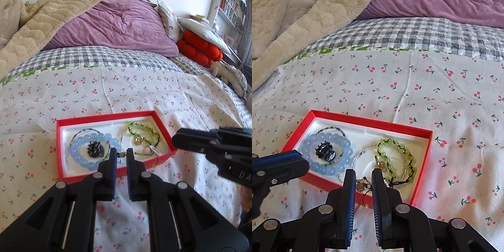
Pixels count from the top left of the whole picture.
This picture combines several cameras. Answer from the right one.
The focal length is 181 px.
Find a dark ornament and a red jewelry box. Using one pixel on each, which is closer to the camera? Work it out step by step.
Dark ornament: at (325, 151), depth ≈ 21.9 cm
Red jewelry box: at (419, 183), depth ≈ 15.8 cm
Compare the depths: 15.8 < 21.9
Closer to the camera: red jewelry box
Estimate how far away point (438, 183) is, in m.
0.203
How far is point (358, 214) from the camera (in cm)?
20.1
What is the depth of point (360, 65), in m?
0.369
